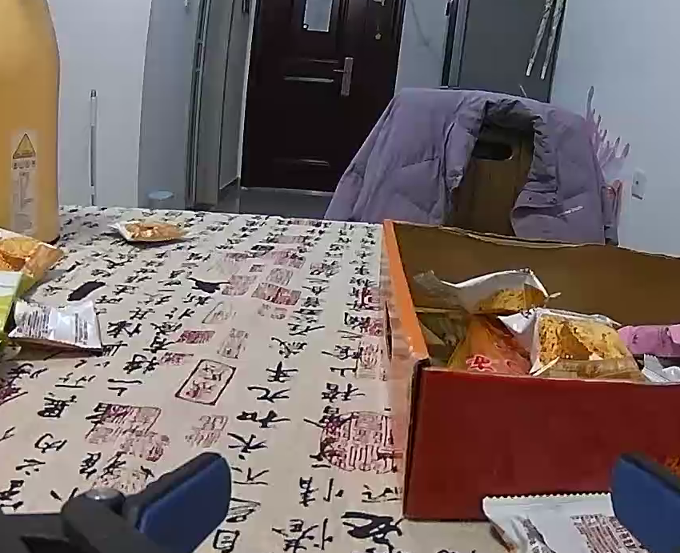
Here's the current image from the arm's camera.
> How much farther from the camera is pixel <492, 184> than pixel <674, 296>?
3 ft
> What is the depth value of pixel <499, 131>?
4 ft
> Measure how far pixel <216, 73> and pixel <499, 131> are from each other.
10 ft
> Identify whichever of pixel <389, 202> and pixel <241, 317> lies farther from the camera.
pixel <389, 202>
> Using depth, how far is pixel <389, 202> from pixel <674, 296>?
3 ft
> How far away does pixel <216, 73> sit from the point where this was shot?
13 ft
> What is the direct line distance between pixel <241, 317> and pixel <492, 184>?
3 ft
